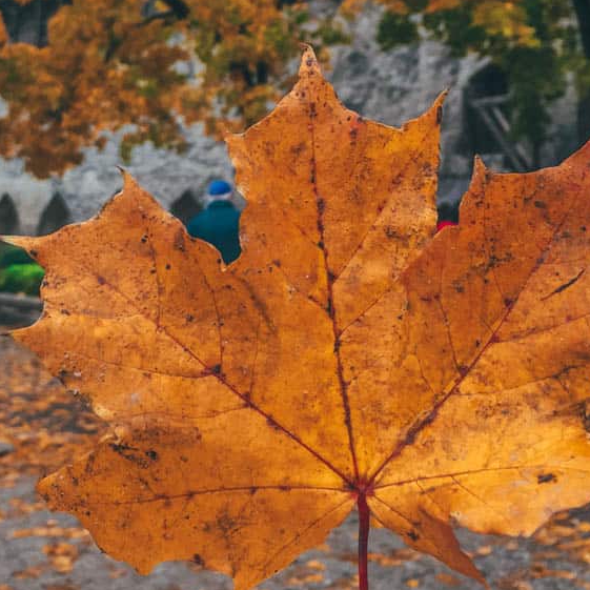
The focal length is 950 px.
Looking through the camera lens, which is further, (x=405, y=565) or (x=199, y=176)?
(x=199, y=176)

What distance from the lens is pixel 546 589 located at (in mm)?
4835

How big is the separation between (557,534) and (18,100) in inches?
262

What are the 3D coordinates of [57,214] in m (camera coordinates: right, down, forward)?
(-5.80, -1.97, 22.93)

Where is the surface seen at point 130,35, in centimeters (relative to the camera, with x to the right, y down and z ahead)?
(-171, -271, 973)

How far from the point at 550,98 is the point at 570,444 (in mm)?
12597

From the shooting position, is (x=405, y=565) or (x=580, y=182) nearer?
(x=580, y=182)

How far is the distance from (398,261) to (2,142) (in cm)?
999

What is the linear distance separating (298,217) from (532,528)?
25cm

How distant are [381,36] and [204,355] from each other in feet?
37.2

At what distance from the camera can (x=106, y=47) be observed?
9713 mm

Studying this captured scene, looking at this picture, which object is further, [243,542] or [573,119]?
[573,119]

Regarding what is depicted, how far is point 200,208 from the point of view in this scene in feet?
64.5

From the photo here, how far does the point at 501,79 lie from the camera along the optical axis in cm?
1710

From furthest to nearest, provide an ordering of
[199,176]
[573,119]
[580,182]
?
[199,176]
[573,119]
[580,182]

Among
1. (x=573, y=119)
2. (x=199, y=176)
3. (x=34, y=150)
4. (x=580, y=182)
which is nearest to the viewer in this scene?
(x=580, y=182)

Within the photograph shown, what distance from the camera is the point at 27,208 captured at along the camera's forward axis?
23.3 m

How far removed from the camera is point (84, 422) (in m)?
8.55

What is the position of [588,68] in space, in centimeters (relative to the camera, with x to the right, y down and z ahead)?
(322, -249, 1054)

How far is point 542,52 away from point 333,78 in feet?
17.2

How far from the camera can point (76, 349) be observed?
61 cm

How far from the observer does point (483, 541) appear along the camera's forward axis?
5.49 metres

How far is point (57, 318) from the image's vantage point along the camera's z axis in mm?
606
